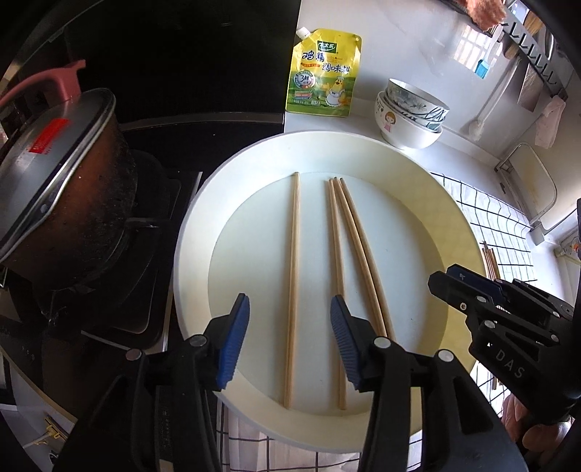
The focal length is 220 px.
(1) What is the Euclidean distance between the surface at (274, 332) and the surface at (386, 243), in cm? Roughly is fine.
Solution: 15 cm
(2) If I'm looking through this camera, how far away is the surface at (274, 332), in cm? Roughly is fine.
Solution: 17 cm
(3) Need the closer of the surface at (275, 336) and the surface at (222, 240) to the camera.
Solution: the surface at (275, 336)
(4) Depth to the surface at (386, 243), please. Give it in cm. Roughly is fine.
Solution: 22 cm
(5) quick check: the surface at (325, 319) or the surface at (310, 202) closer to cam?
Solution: the surface at (325, 319)
